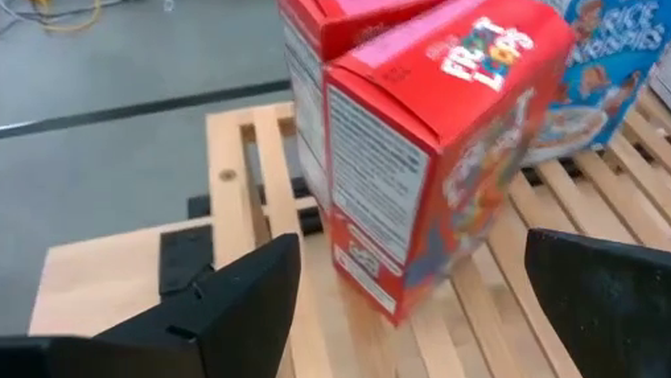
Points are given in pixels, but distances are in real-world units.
The straight-line distance between the point at (x=344, y=3) and the point at (x=365, y=78) is 36 millimeters.
The distance from the camera to the point at (x=344, y=3) is 136 millimeters.
Between the point at (x=445, y=95) and the point at (x=383, y=258), the one lying at greater depth is the point at (x=383, y=258).
The point at (x=558, y=193) lies at roughly 240 millimeters from the camera.
